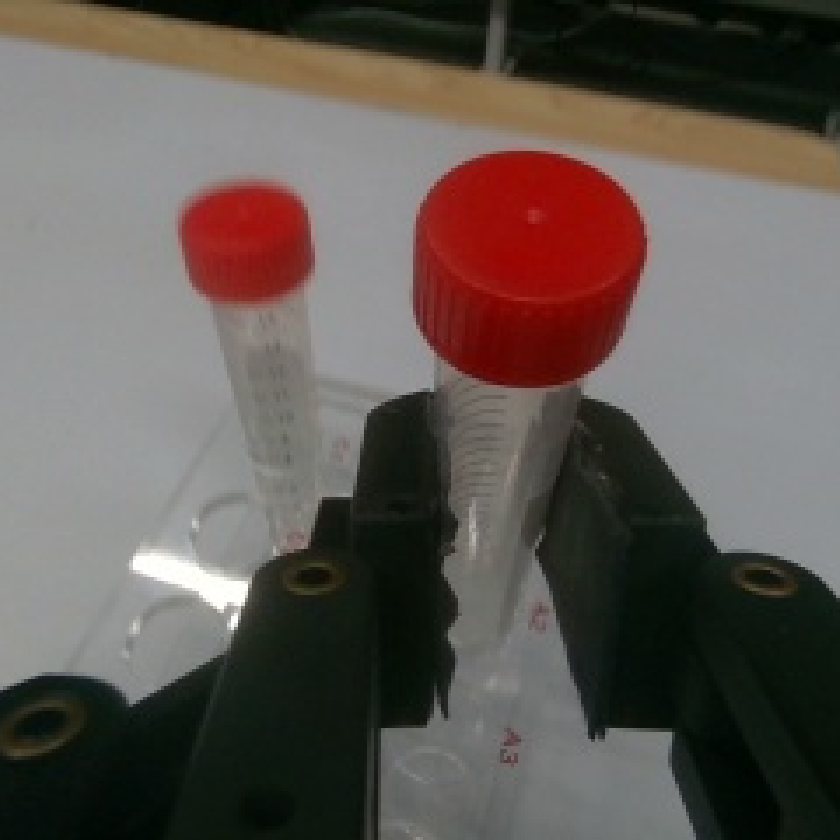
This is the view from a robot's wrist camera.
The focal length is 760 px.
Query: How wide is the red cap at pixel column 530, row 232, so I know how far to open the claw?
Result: 1.6 centimeters
